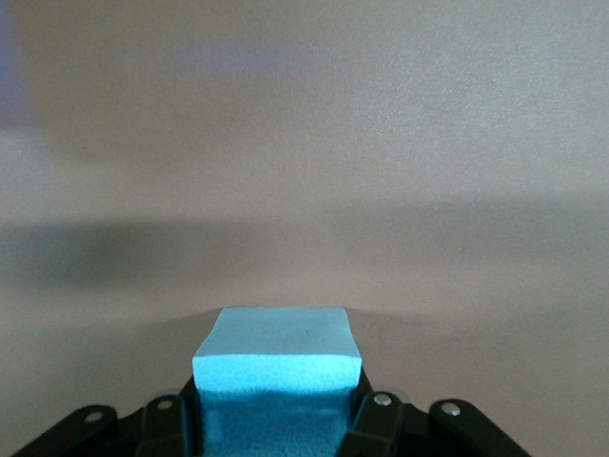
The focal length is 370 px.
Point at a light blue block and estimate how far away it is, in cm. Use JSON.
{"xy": [278, 370], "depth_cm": 12.3}
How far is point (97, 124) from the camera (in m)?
0.166
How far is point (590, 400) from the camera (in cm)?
18.9
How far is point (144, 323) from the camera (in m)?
0.181
